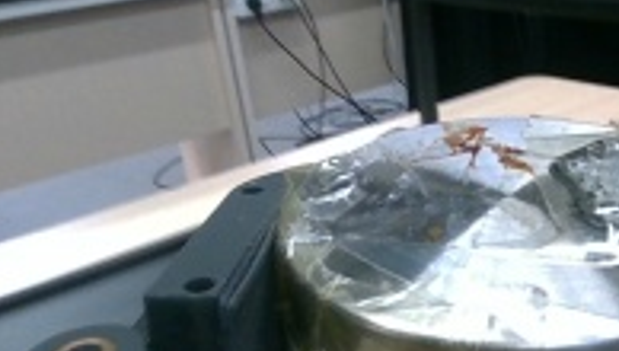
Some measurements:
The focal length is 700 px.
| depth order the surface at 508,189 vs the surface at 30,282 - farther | The surface at 30,282 |
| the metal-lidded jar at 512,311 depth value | 6.3 cm |
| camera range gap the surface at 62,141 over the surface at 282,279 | 140.9 cm |
